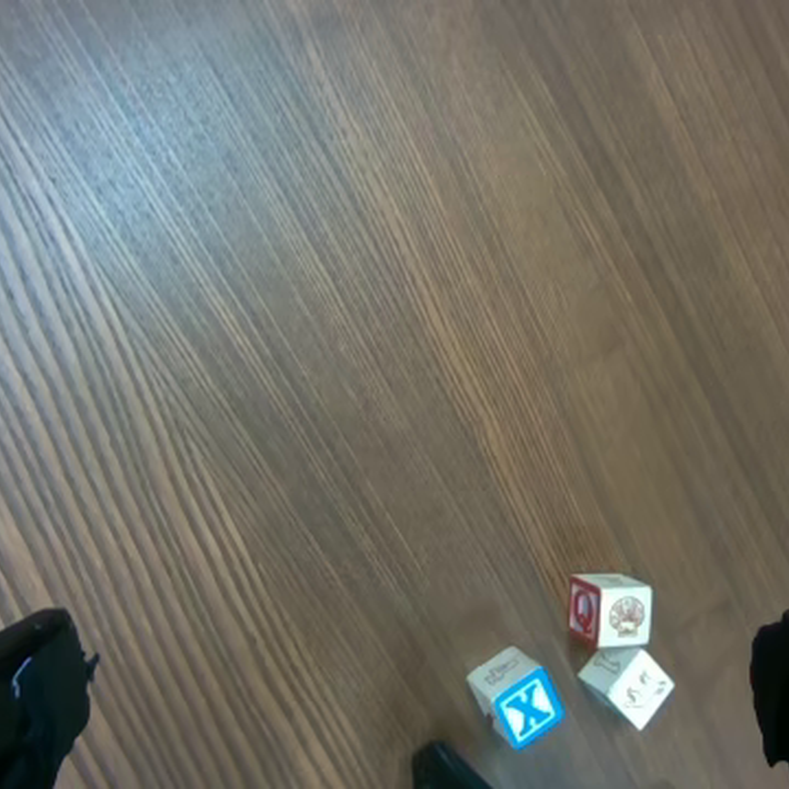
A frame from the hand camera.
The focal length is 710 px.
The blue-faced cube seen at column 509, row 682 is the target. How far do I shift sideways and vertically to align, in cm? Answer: 3.8 centimetres right, 19.7 centimetres down
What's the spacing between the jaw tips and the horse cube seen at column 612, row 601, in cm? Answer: 27.9 centimetres
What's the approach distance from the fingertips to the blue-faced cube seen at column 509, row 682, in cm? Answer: 17.1 centimetres
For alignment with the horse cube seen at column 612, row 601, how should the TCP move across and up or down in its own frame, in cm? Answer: 9.0 centimetres right, 17.3 centimetres down
